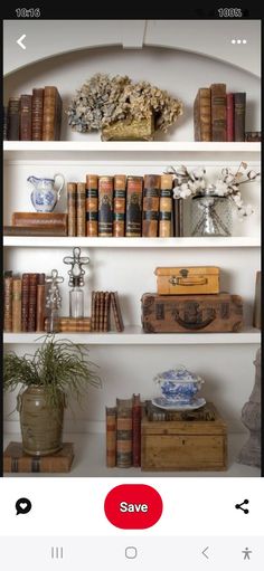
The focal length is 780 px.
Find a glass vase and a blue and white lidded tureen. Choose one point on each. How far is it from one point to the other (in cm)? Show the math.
Glass vase: at (210, 216), depth ≈ 298.4 cm
Blue and white lidded tureen: at (179, 384), depth ≈ 286.2 cm
Gap across the image ≈ 64.5 cm
Depth gap = 298.4 - 286.2 = 12.2 cm
Total distance = √(gap across the image² + depth gap²) = √(64.5² + 12.2²) = 65.6 cm
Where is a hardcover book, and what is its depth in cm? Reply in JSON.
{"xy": [37, 462], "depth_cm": 268.1}
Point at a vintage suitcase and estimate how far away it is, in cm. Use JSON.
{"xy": [191, 313], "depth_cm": 295.3}
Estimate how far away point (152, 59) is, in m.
3.125
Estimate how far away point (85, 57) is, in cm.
311.2
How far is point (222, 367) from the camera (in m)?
3.195
